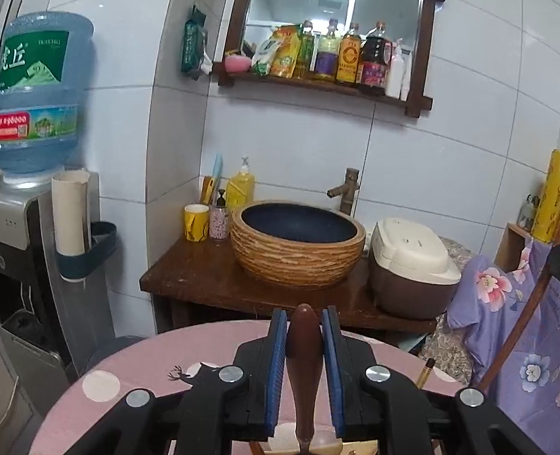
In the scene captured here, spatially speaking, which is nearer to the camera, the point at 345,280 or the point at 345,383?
the point at 345,383

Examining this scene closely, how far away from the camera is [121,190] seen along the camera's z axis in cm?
72.7

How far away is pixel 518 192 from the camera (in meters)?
0.992

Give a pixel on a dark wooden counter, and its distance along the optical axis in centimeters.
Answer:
(189, 272), 80.0 centimeters

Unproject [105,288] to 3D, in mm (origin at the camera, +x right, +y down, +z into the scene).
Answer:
(-548, 183, 830)

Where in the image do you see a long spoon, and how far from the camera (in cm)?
(303, 381), 11.2 cm

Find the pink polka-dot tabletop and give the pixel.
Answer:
(115, 392)

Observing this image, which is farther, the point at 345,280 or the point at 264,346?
the point at 345,280

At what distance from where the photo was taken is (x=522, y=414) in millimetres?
565

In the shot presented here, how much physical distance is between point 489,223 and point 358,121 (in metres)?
0.696

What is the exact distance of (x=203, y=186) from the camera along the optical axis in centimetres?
106.2

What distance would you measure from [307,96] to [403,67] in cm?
34.5

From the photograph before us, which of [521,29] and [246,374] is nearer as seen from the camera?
[246,374]

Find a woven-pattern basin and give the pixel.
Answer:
(297, 242)

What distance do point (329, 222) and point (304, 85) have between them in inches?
17.96

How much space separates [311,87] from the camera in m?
0.929

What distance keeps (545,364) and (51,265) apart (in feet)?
4.639

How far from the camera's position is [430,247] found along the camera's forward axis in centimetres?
66.3

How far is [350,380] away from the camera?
0.073 m

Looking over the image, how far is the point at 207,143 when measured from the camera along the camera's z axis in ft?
3.506

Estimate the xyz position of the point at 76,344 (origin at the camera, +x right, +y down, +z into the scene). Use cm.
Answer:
(-57.3, 31.3, 66.6)
